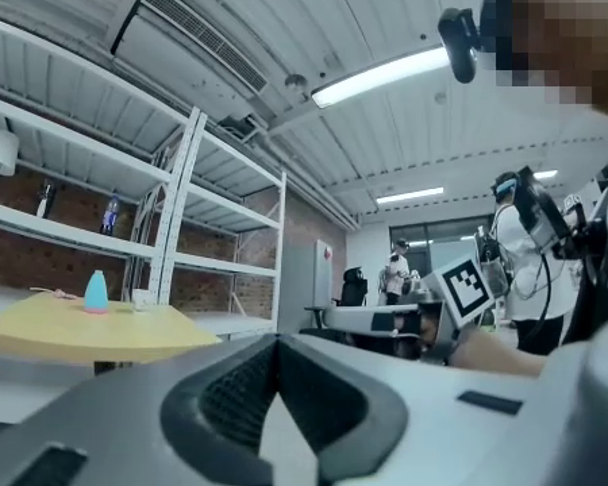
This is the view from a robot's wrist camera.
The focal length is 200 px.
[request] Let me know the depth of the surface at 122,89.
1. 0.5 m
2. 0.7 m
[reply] 2
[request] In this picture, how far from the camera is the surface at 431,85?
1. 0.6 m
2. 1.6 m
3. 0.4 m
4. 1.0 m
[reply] 2
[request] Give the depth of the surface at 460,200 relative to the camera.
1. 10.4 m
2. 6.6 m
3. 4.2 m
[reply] 3
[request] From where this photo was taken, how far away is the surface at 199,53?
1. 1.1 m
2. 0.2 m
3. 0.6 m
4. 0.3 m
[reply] 1
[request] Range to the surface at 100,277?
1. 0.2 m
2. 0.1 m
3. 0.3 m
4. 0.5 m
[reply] 4
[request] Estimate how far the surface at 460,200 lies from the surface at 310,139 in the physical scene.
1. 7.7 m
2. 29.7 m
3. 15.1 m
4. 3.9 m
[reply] 4
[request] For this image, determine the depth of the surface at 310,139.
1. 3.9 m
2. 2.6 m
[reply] 2
